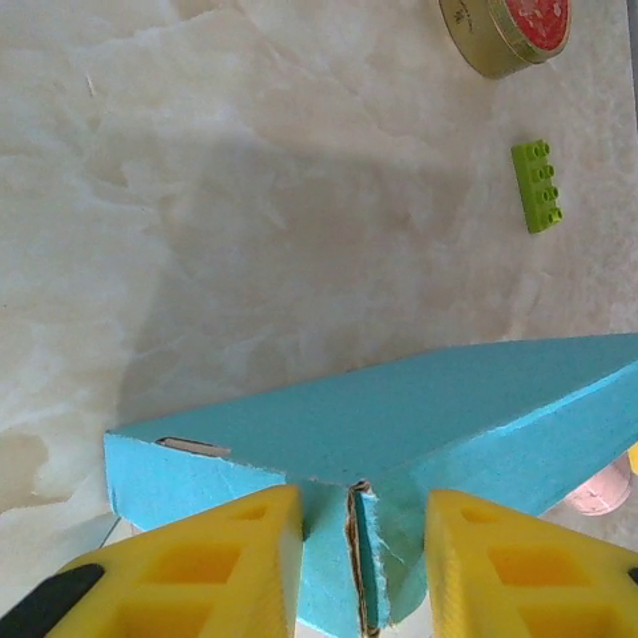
**Question:** The green toy brick — real length? No need to be exact.
**Answer:** about 0.06 metres

**Question:** How far does the round tin located at (x=504, y=36) lie from the point of view of this shot? No need to be exact.
**Answer:** about 0.31 metres

